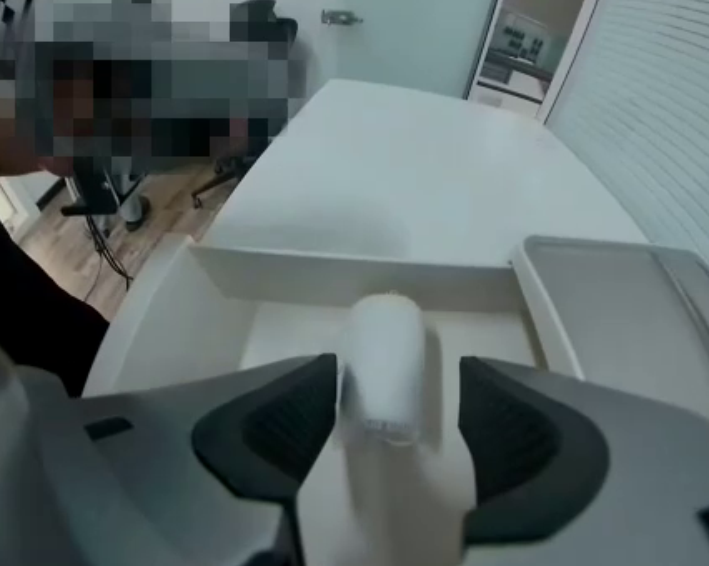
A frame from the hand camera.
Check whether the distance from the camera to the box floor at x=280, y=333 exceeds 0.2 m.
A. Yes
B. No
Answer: B.
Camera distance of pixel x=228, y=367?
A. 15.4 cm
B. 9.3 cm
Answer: A.
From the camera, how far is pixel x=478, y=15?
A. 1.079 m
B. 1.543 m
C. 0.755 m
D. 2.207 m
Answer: C.
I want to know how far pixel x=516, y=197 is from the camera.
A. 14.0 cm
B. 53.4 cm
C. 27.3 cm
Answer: C.
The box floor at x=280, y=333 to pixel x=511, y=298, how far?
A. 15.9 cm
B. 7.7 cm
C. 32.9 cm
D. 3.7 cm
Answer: A.
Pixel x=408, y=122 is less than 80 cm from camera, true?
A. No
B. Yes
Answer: B.
